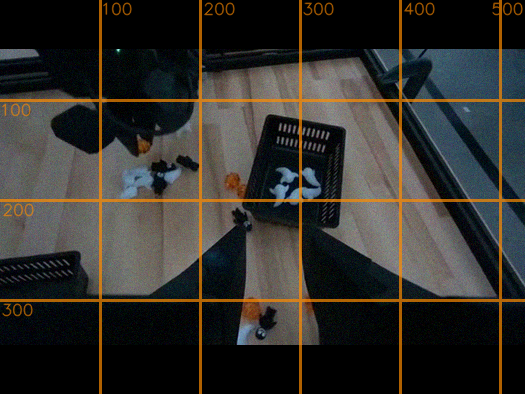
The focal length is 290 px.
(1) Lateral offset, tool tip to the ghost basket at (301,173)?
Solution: right: 7.0 cm
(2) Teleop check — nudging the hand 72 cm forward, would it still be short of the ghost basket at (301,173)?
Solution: no
